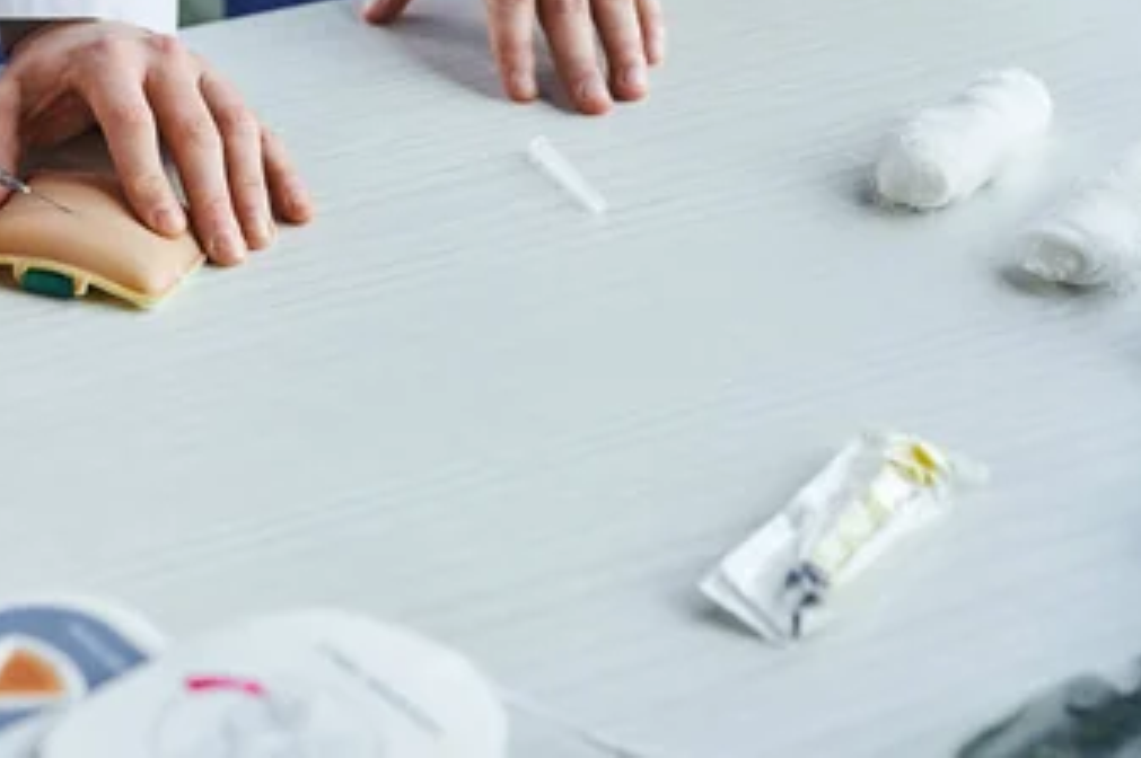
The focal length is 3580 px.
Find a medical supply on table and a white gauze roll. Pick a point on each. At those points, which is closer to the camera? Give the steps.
Medical supply on table: at (834, 532), depth ≈ 121.8 cm
White gauze roll: at (963, 140), depth ≈ 142.6 cm
Comparison: 121.8 < 142.6
Answer: medical supply on table
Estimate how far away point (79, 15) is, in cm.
153.1
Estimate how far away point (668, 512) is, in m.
1.243
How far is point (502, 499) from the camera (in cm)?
125.1
